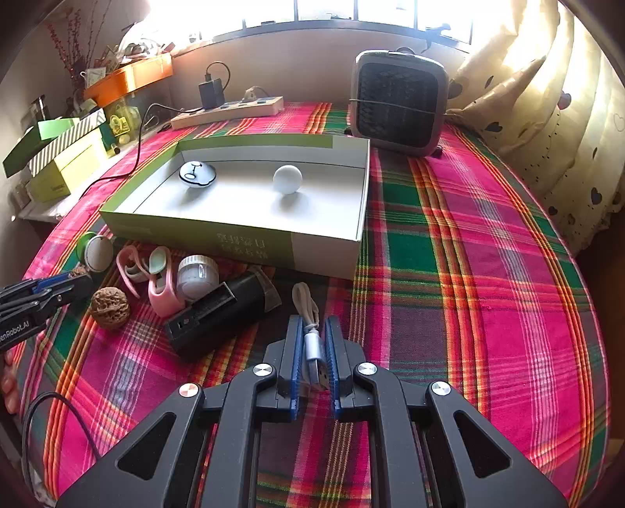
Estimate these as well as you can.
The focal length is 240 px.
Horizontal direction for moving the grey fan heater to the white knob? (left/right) Left
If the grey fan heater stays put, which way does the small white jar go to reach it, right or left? Right
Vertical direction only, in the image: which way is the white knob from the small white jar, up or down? Up
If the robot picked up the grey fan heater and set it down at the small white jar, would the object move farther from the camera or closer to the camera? Closer
